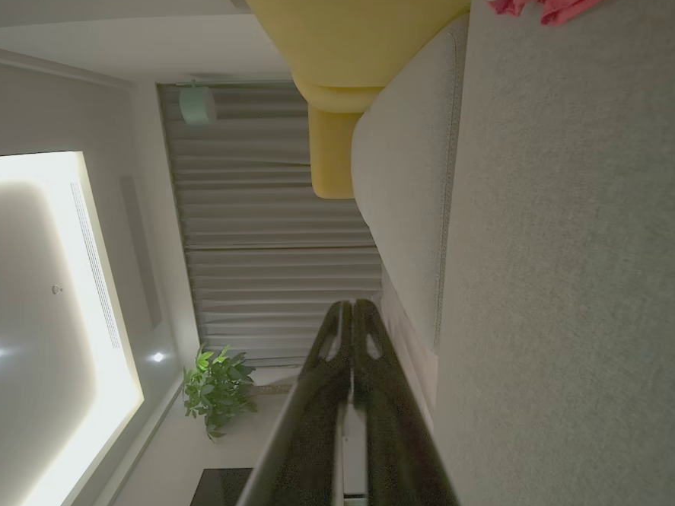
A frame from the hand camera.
As the crow flies, the surface at (49, 265) to the surface at (195, 478) is one hundred ninety centimetres.
The 3D distance between the surface at (256, 278) and the surface at (284, 235) comes to fifty-six centimetres.
Seen from the camera, the surface at (673, 389) lies at a depth of thirteen centimetres.
The range from the camera to the surface at (284, 235) is three hundred eighty-nine centimetres.
From the surface at (100, 470) to the surface at (673, 389) it is three hundred sixty-five centimetres.
Of the surface at (129, 123) and the surface at (195, 478), the one nearer the lens is the surface at (195, 478).
The camera sees the surface at (256, 278) at a depth of four hundred two centimetres.
The surface at (100, 470) lies at roughly two hundred seventy-six centimetres from the camera.
